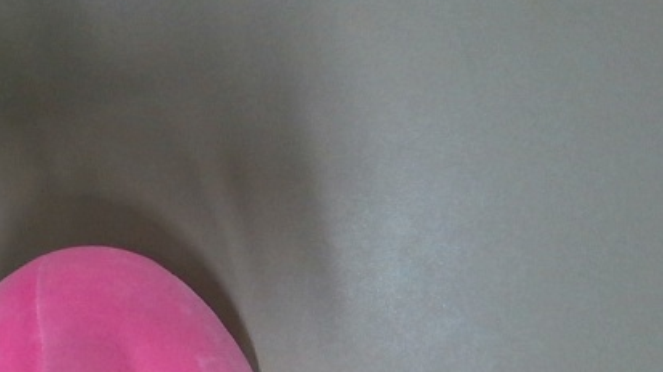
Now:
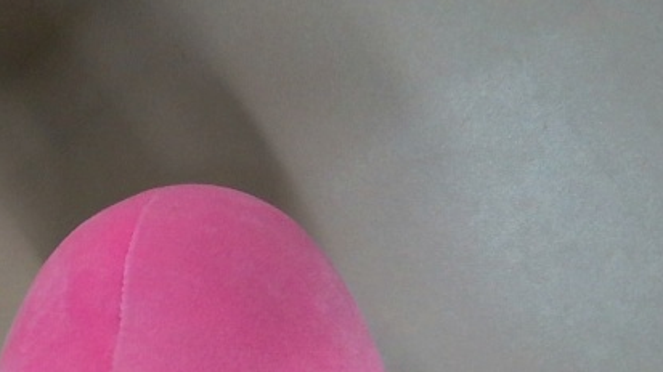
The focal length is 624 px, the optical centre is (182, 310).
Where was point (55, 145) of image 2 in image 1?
out of view
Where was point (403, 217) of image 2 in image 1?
[249, 47]
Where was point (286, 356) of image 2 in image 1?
moved
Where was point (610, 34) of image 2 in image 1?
out of view
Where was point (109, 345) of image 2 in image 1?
moved
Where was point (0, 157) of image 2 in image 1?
out of view
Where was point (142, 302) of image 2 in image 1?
moved
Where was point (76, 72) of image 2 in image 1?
out of view
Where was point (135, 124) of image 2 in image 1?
out of view
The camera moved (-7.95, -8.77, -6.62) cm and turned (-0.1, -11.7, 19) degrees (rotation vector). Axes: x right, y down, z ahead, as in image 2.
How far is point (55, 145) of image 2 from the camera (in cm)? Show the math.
In image 1: out of view, so can't triangulate
Estimated depth ~ 41.1 cm
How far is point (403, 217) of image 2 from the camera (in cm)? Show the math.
In image 1: (249, 47)
Lens distortion: small
Corrected for the turn = (249, 47) rotated by (0.1, 11.7, -19) degrees = (286, 9)
Shift in y = 9 - 217 = -208 px
Pixels from centre = 9 - 310 = -301 px
Depth = (focal length * move down - pixels from centre * move ahead) / shift = (624 * (-8.77) - (-301) * (-6.62)) / (-208) = (-5472.48 - 1992.62) / (-208) = -7465.1 / (-208) = 35.9 cm
